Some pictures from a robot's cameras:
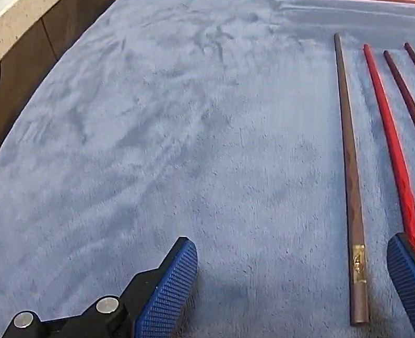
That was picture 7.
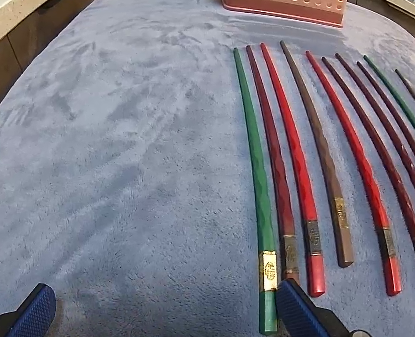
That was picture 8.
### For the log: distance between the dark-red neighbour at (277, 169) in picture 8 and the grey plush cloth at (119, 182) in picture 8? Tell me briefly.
Around 9.2 centimetres.

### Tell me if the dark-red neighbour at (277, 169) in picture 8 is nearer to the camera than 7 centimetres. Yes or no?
No

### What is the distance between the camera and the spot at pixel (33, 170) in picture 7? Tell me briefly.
Close to 21.2 centimetres.

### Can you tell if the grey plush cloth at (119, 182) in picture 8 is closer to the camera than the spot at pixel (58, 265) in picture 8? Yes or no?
No

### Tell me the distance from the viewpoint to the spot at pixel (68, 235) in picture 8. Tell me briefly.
Looks like 12.6 centimetres.

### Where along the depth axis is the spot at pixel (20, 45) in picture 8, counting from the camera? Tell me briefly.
The camera is 30.4 centimetres from the spot at pixel (20, 45) in picture 8.

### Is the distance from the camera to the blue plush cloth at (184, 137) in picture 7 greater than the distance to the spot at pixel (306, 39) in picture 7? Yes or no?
No

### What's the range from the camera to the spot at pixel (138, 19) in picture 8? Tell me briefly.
About 30.1 centimetres.

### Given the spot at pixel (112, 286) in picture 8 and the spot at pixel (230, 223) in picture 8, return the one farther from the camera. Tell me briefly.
Farther: the spot at pixel (230, 223) in picture 8

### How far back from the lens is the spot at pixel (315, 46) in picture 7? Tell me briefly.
About 24.6 centimetres from the camera.

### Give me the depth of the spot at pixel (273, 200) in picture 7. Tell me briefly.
The camera is 16.7 centimetres from the spot at pixel (273, 200) in picture 7.

